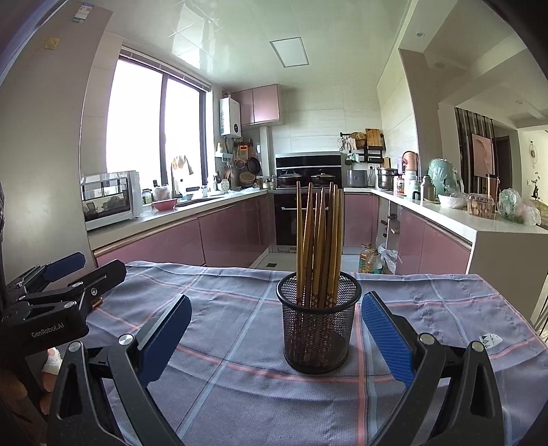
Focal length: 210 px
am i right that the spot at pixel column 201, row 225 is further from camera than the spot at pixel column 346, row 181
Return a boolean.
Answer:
False
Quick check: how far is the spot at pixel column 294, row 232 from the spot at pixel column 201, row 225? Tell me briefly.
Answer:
approx 1.48 meters
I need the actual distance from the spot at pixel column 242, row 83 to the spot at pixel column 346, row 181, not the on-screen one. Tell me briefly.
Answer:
Looks like 1.95 meters.
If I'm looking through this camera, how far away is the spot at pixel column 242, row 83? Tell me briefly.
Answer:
Depth: 2.27 meters.
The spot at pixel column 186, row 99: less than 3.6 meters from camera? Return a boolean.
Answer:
True
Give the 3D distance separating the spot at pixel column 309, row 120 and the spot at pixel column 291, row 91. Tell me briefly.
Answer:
Around 0.54 meters, point to point.
